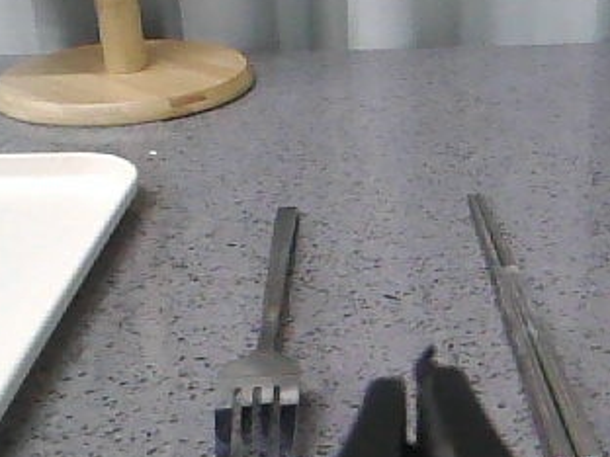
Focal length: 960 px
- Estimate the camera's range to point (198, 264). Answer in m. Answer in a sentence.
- The camera's distance to point (198, 264) comes out to 0.380 m.
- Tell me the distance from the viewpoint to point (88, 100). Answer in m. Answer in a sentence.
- From the lens, point (88, 100) is about 0.546 m away.
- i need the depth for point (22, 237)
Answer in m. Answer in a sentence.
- The depth of point (22, 237) is 0.407 m.
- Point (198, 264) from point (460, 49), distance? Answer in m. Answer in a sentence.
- distance from point (198, 264) to point (460, 49) is roughly 0.344 m
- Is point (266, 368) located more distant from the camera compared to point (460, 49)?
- No.
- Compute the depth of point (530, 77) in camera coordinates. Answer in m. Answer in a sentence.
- In this image, the depth of point (530, 77) is roughly 0.592 m.
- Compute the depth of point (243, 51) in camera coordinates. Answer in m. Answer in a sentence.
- The distance from the camera to point (243, 51) is 0.676 m.
